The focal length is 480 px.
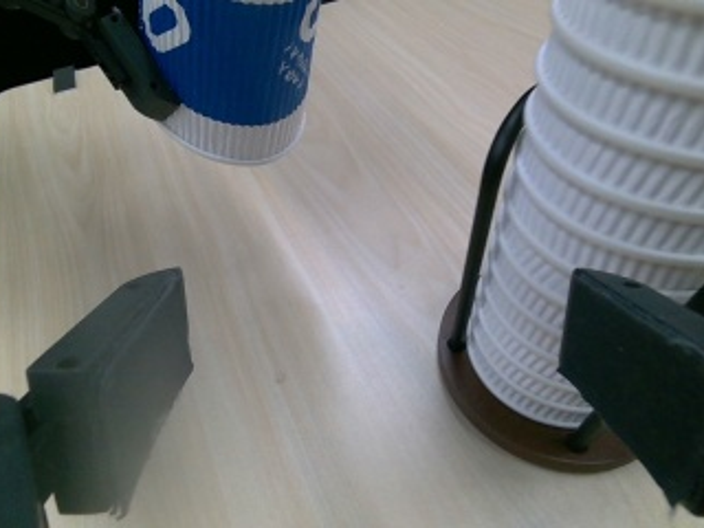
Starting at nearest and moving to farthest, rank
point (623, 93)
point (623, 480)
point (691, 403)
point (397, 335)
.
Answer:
point (691, 403), point (623, 93), point (623, 480), point (397, 335)

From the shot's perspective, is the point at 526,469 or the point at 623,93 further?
the point at 526,469

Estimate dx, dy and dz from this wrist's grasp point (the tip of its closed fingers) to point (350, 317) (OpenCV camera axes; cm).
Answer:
(-0.5, 2.3, 15.0)

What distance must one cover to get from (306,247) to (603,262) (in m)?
0.188

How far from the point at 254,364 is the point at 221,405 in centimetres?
2.6

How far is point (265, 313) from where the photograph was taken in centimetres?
26.5

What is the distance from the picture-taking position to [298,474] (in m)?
0.210

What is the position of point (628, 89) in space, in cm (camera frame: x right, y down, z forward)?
(6.2, -3.9, 10.9)

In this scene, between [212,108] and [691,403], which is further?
[212,108]

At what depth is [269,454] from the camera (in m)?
0.215

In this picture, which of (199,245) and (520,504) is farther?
(199,245)

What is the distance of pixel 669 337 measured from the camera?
73 millimetres

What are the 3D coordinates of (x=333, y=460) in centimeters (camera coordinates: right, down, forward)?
(-0.9, 8.8, 21.3)

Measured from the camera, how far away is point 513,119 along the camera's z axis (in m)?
0.152

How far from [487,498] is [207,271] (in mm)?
191

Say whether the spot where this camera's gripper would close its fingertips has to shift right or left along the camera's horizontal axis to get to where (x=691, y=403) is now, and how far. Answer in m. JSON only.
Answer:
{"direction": "right", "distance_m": 0.044}

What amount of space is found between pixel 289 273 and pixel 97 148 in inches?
8.48

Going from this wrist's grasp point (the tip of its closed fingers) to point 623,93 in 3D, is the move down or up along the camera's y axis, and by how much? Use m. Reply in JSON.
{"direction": "up", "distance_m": 0.045}

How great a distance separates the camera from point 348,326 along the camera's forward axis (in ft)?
0.849

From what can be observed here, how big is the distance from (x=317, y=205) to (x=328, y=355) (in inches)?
4.50

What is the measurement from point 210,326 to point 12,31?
3.669ft

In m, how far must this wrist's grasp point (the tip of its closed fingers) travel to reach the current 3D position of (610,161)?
0.068

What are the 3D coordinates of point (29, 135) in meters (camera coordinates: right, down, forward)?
(-0.276, -0.110, 0.394)

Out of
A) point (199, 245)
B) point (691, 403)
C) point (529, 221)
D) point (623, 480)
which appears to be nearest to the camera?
point (691, 403)

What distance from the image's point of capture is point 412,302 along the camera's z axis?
0.268 metres

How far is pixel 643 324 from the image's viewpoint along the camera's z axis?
0.078 metres

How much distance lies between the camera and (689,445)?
7.0cm
